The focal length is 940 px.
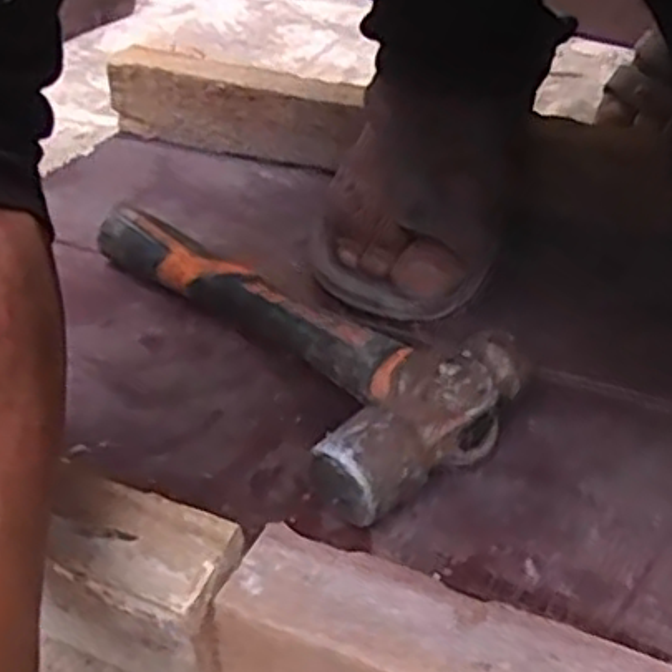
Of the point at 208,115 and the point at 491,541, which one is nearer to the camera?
the point at 491,541

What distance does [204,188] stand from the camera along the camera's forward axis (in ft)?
1.98

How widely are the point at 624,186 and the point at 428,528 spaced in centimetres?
27.9

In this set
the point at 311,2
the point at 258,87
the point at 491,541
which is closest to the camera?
the point at 491,541

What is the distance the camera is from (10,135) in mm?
277

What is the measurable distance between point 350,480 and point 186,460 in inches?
3.48

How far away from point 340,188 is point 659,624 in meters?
0.30

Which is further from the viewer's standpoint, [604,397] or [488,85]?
[488,85]

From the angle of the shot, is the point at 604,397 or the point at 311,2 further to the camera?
the point at 311,2

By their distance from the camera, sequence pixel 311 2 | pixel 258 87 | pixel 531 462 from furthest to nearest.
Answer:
1. pixel 311 2
2. pixel 258 87
3. pixel 531 462

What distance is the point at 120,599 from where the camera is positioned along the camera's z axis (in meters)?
0.29

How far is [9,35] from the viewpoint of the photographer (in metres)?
0.25

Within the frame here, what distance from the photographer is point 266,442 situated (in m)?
0.42

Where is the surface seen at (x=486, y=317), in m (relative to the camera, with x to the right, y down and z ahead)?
(0.078, -0.009, 0.488)

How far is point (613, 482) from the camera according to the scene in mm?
405

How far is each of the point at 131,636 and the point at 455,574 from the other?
126mm

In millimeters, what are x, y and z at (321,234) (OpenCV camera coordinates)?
(-9, -58, 545)

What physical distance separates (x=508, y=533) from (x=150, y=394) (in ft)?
0.60

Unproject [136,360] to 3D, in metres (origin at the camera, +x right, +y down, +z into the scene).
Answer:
(-0.099, 0.012, 0.469)

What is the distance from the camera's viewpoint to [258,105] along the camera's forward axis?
0.63 metres

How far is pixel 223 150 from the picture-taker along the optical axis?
65.7 cm

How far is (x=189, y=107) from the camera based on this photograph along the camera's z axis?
653mm

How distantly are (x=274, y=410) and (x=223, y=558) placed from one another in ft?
0.48
